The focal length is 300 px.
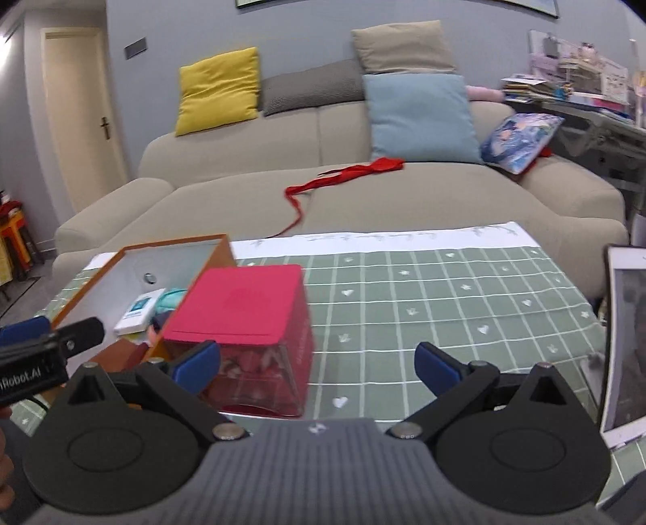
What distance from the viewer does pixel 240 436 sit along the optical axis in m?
0.058

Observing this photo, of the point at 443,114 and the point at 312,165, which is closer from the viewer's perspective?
the point at 443,114

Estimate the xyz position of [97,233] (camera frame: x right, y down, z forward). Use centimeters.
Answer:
(-78.8, -13.9, 86.3)

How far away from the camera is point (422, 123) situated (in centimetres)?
98.3

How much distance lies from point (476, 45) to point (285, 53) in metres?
0.933

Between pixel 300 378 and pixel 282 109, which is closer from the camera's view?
pixel 300 378

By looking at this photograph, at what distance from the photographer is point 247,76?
1.177 metres

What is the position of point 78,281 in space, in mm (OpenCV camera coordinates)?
(-626, 25, 606)

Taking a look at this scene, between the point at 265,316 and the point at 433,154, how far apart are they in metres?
0.990

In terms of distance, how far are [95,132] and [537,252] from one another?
10.786ft

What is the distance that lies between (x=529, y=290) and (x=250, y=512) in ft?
1.620

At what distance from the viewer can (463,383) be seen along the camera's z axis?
0.081 meters

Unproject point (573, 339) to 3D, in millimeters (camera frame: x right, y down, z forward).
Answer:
(346, 91, 293)

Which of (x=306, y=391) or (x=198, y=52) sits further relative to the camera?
(x=198, y=52)

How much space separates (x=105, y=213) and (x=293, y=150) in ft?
2.680

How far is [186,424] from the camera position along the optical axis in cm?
6.3

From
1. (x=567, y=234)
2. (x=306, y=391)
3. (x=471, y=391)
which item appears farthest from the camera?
(x=567, y=234)

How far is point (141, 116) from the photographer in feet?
4.418

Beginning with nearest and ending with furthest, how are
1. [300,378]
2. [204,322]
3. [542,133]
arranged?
[204,322] → [300,378] → [542,133]

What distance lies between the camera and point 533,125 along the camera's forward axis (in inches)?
30.58

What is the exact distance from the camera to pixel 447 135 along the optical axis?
97.1 cm

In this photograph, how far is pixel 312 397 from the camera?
0.305 metres

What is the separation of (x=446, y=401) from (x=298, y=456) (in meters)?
0.045
